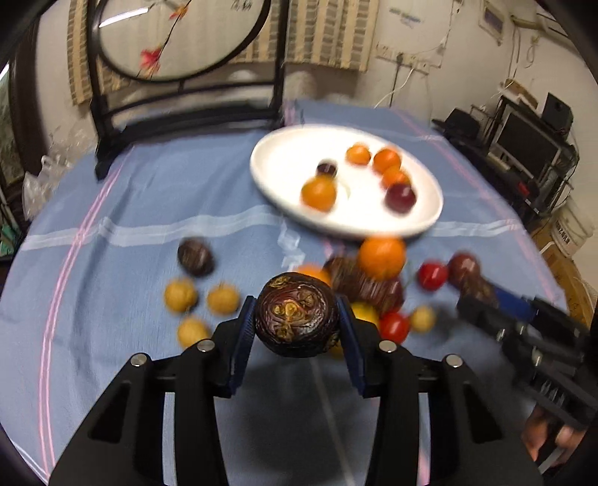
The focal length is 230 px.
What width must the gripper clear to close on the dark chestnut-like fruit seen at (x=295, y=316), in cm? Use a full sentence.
The dark chestnut-like fruit seen at (x=295, y=316) has a width of 4.1 centimeters.
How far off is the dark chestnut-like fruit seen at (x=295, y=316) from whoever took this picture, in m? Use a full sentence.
From where the picture was taken, the dark chestnut-like fruit seen at (x=295, y=316) is about 0.101 meters away.
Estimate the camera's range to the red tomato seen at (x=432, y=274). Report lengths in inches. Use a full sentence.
Looking through the camera, the red tomato seen at (x=432, y=274) is about 7.3 inches away.
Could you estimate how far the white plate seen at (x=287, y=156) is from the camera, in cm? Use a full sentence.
Relative to the camera, the white plate seen at (x=287, y=156) sits at a depth of 31.3 centimeters.
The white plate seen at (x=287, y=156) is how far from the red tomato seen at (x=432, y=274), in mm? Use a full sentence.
The red tomato seen at (x=432, y=274) and the white plate seen at (x=287, y=156) sit about 245 millimeters from each other.
